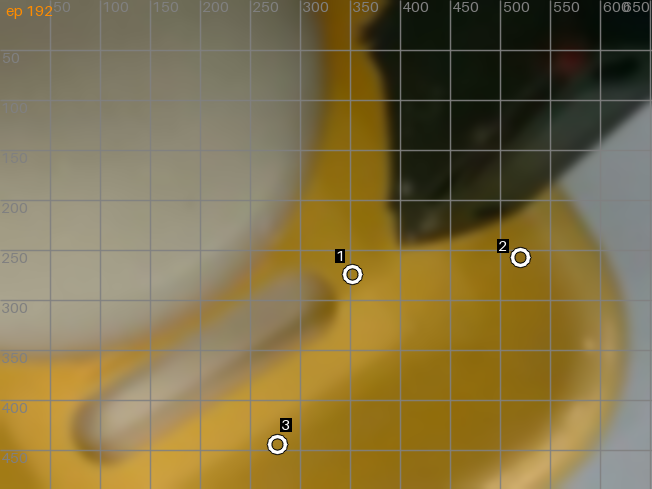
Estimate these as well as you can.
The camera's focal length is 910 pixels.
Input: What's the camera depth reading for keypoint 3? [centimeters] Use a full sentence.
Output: Seen from the camera, keypoint 3 lies at a depth of 13.1 cm.
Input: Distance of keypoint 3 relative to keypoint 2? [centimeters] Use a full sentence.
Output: The straight-line distance between keypoint 2 and keypoint 3 is 4.2 cm.
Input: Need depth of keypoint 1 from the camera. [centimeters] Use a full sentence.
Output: From the lens, keypoint 1 is about 13.6 cm away.
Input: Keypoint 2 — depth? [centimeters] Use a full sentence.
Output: The depth of keypoint 2 is 11.8 cm.
